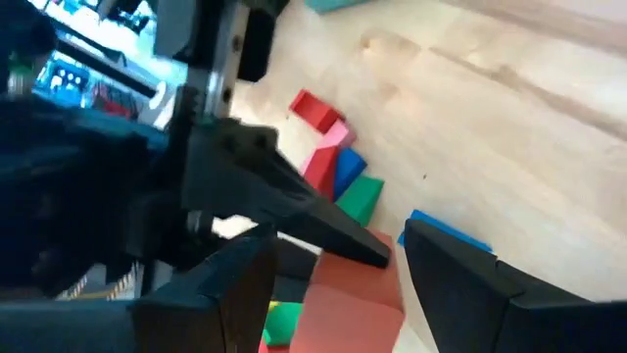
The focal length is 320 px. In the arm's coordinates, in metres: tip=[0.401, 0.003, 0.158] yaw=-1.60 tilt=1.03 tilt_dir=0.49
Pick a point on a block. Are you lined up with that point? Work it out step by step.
Block: at (354, 304)
Where the gripper would land if it went straight down: (351, 237)
Offset right in the image ≈ 0.004 m
Offset up in the image ≈ -0.023 m
Image right, in the arm's axes = (cos(yaw), sin(yaw)) = (cos(-1.60), sin(-1.60)) = (-0.029, -1.000)
Image up, in the arm's axes = (-sin(yaw), cos(yaw)) = (1.000, -0.029)
Move = offset right × image right + offset up × image up = 0.004 × (-0.029, -1.000) + (-0.023) × (1.000, -0.029) = (-0.023, -0.003) m
Goal = tip + move = (0.401, 0.003) + (-0.023, -0.003) = (0.378, 0.000) m
Length of the move = √((-0.023)² + (-0.003)²) = 0.023 m
Lined up (within 0.02 m)? 0.023 ≥ 0.02, so no
